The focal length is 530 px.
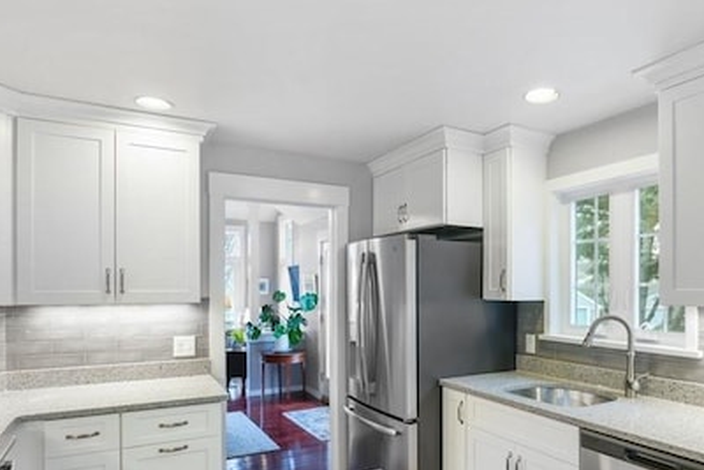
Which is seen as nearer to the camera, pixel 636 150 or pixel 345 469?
pixel 636 150

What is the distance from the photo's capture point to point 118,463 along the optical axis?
231 cm

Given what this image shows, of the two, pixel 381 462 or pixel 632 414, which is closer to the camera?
pixel 632 414

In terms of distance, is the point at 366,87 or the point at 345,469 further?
the point at 345,469

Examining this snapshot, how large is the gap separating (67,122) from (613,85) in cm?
249

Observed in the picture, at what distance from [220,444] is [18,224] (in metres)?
1.36

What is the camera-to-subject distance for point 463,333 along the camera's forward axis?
9.62 feet

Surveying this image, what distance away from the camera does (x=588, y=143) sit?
2.75m

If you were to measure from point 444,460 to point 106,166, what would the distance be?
7.55ft

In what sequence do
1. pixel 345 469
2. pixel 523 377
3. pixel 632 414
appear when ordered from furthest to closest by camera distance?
pixel 345 469 > pixel 523 377 > pixel 632 414

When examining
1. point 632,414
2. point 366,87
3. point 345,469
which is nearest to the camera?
point 632,414

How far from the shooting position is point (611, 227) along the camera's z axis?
2.66 m

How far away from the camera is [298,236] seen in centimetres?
690

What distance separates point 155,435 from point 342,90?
1.75 m

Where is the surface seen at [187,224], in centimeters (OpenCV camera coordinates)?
(-84, -4, 286)

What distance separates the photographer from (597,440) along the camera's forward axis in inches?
73.9

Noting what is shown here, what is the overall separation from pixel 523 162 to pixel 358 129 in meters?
0.93

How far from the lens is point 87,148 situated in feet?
8.93

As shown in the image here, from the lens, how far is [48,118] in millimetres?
2656

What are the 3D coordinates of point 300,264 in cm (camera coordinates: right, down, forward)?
(-63, 40, 680)

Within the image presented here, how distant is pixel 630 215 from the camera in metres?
2.58

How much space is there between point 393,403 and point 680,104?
77.6 inches

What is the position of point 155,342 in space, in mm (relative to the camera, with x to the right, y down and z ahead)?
(-1076, 607, 3004)
